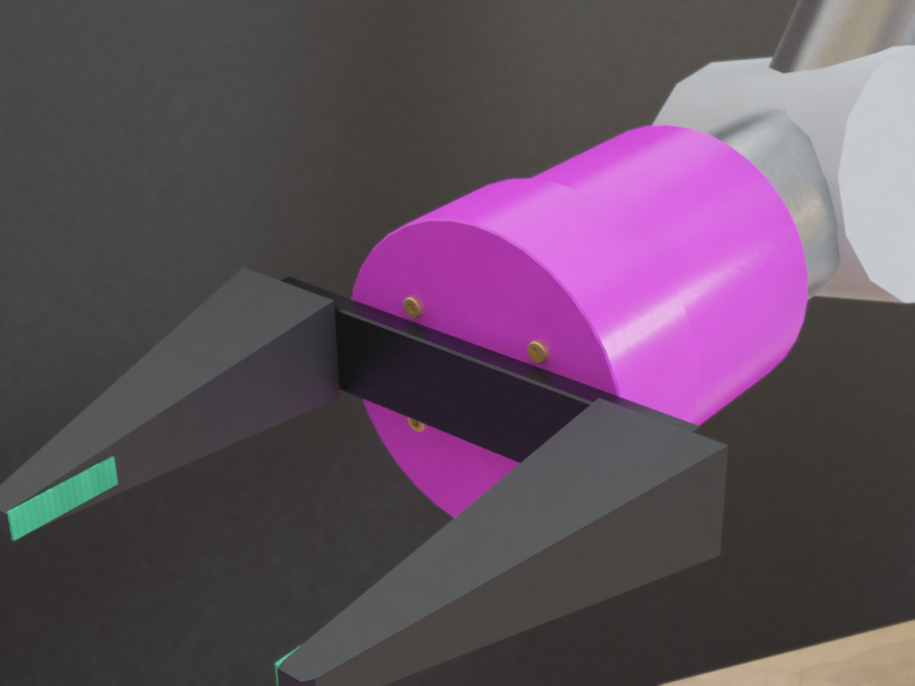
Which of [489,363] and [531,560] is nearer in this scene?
[531,560]

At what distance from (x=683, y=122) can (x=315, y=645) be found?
0.774 feet

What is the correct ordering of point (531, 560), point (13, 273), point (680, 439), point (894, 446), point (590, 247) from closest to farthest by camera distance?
point (531, 560) → point (680, 439) → point (590, 247) → point (13, 273) → point (894, 446)

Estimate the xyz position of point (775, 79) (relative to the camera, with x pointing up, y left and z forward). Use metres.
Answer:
(0.071, -0.086, 0.426)

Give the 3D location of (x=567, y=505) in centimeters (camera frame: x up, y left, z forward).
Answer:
(-2.9, -2.0, 28.1)

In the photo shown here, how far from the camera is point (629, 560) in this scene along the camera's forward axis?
28.7 centimetres

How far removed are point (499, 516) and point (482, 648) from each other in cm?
40.3

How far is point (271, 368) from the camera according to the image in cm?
34.0

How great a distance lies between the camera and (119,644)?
57.9 cm

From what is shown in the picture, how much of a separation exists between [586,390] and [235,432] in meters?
0.08

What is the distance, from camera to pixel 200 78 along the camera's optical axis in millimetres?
577

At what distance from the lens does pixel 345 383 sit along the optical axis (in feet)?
1.17

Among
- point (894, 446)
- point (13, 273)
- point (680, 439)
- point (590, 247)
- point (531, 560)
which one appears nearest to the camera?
point (531, 560)

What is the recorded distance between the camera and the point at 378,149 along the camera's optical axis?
2.037ft

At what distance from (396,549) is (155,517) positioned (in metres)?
0.11

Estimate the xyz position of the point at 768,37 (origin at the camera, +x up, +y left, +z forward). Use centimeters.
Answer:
(14.2, -14.4, 72.9)

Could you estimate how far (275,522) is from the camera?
2.003 feet

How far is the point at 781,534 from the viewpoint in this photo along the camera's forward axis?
0.76 metres

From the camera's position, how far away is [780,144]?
39.8 cm

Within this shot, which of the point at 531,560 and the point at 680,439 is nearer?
the point at 531,560

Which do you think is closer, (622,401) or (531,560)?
(531,560)

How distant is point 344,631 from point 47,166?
33.5 centimetres

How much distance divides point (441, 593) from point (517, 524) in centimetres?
2.2
